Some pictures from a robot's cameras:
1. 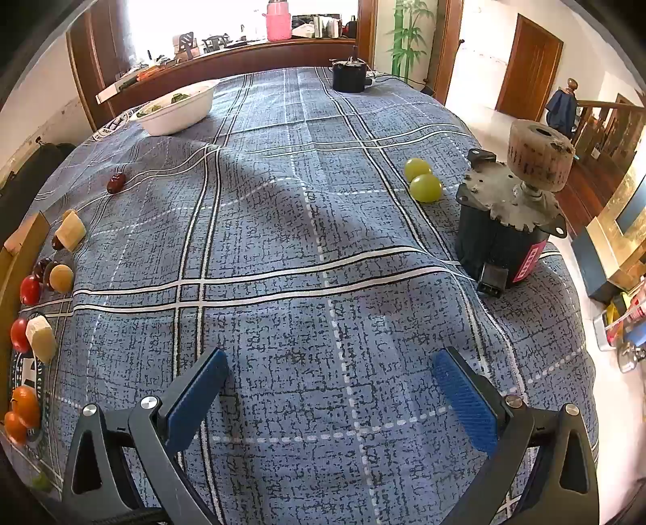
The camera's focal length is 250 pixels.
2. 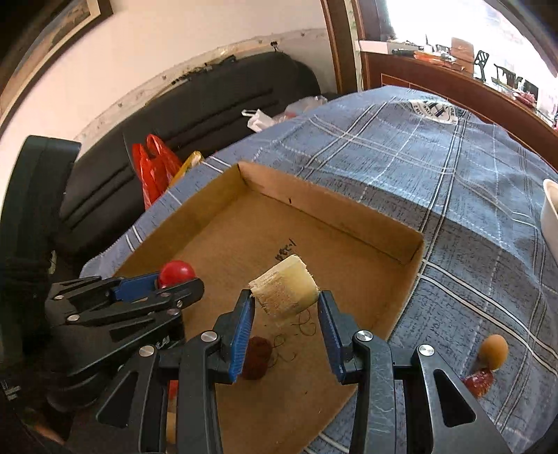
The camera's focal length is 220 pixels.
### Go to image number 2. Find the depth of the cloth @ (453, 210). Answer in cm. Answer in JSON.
{"answer_cm": 16.5}

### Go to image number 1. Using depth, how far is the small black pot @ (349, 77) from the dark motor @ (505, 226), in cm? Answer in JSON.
{"answer_cm": 37.6}

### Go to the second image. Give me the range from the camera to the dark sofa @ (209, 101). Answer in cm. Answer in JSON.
{"answer_cm": 82.5}

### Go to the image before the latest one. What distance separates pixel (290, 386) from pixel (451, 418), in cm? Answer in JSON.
{"answer_cm": 7.7}

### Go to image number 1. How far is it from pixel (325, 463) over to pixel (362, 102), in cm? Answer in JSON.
{"answer_cm": 37.6}

